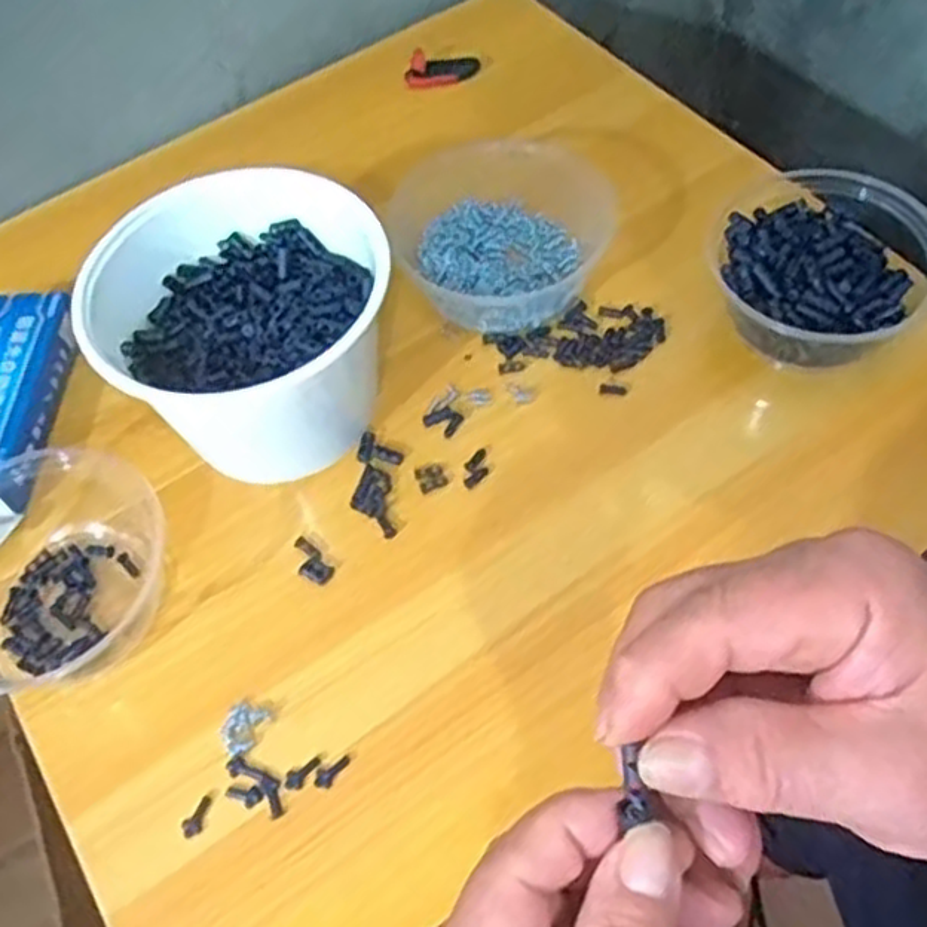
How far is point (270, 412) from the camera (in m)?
0.49
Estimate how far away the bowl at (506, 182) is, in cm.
61.5
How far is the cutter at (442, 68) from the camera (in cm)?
73.6
